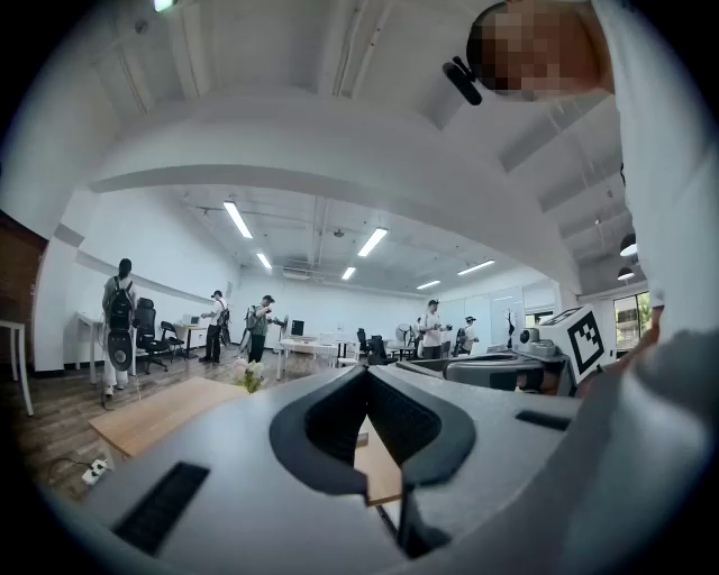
can see the flowers ... yep
range pixel (x=228, y=380) to pixel (x=353, y=175) (metres) ... 3.54
